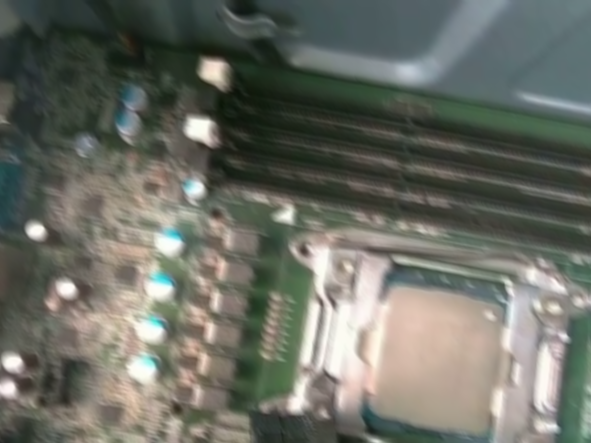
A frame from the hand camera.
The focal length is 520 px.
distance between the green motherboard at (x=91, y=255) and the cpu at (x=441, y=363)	12.3 cm
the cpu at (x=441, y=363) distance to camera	17.2 cm
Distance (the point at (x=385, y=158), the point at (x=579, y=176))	6.9 cm
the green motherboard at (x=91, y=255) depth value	17.6 cm
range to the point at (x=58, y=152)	18.1 cm
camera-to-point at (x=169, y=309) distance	17.5 cm
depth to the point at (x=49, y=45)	18.7 cm
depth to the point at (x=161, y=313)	17.4 cm
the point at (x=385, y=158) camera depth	18.9 cm
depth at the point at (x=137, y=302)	17.4 cm
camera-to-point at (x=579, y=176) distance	19.2 cm
